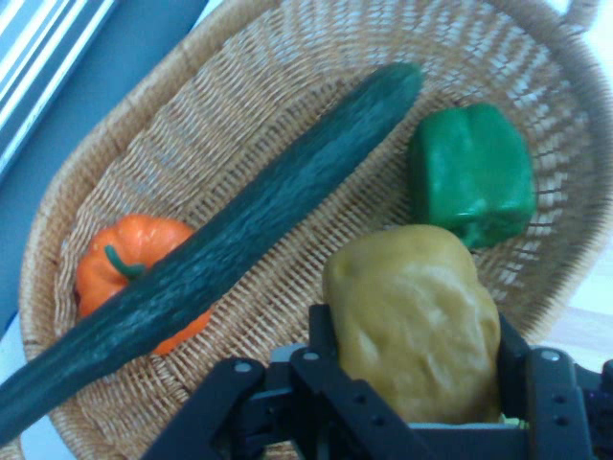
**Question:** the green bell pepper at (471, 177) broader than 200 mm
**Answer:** No.

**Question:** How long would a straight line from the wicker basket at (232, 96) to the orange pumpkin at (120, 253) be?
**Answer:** 139 mm.

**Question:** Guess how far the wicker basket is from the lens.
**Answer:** 398 mm.

